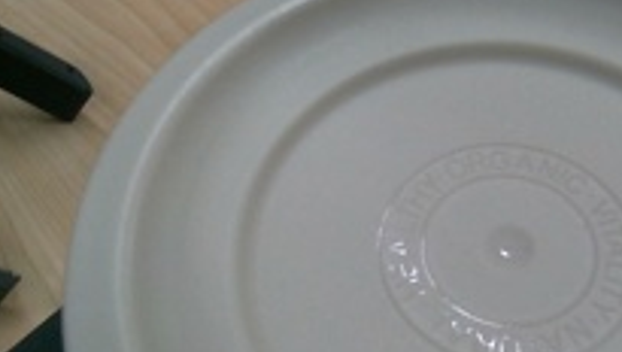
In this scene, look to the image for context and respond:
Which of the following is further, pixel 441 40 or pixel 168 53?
pixel 168 53

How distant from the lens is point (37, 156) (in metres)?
0.29

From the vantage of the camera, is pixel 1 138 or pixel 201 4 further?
pixel 201 4

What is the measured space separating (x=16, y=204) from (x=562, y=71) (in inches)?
9.23

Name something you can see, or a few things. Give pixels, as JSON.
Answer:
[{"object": "plate", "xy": [517, 292]}]

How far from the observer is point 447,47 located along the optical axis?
0.09 m

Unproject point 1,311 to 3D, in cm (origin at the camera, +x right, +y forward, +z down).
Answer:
(-10.3, 23.7, 4.6)

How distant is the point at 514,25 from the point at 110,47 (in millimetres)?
274

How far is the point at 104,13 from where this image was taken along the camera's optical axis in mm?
352

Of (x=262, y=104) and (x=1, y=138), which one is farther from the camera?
(x=1, y=138)

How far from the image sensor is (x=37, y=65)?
0.912ft

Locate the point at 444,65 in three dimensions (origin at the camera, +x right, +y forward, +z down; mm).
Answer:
(18, 90, -15)

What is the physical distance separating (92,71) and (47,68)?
43 millimetres

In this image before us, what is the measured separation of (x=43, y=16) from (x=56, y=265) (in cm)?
15.7

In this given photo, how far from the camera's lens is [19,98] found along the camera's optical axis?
1.027 feet

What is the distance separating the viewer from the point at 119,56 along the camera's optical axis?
12.90 inches

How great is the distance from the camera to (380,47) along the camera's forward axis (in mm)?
90

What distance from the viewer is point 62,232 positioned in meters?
0.26
